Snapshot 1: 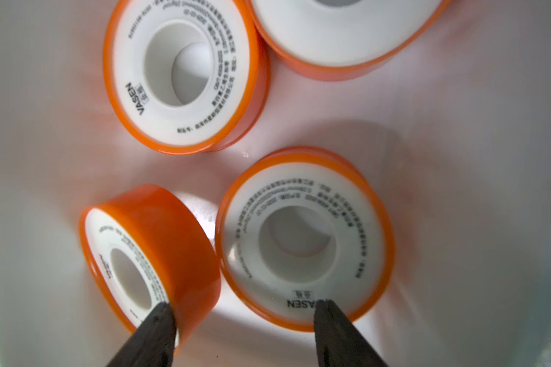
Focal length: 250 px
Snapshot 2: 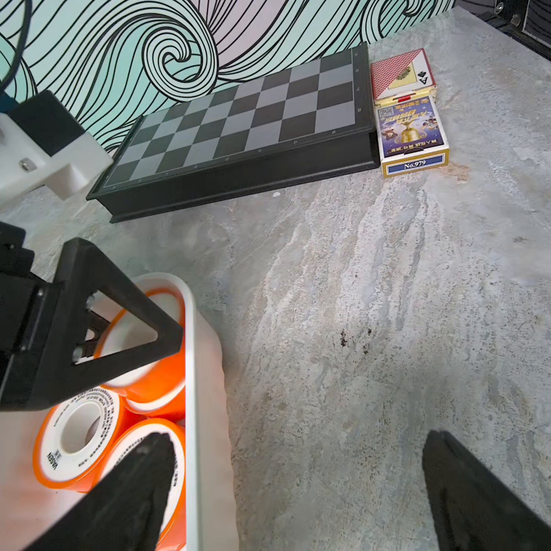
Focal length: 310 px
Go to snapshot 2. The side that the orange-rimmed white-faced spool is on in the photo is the left.
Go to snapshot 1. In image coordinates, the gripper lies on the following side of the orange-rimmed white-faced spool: right.
